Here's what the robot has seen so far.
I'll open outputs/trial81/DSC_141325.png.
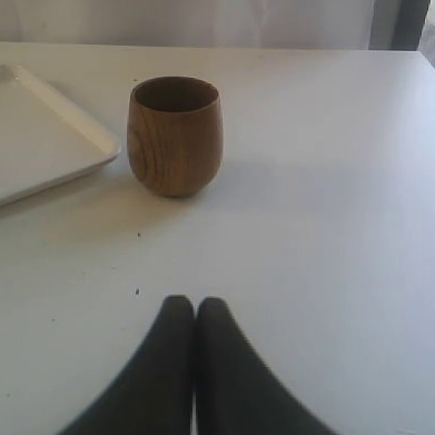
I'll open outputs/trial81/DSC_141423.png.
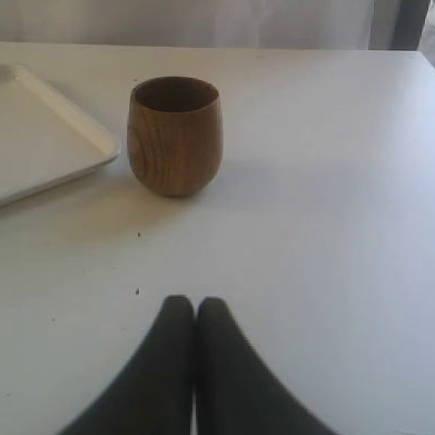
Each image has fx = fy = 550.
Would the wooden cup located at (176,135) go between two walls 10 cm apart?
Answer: Yep.
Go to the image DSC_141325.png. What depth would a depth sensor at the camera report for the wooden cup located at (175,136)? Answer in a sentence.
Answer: I'd estimate 41.9 cm.
